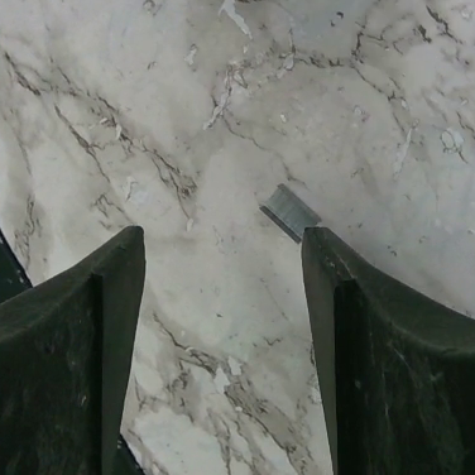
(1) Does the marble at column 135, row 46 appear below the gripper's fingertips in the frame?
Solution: no
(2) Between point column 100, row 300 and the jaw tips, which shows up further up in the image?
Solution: the jaw tips
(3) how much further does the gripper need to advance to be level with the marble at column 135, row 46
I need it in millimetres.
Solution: 105
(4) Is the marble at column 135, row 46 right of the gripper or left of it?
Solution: left
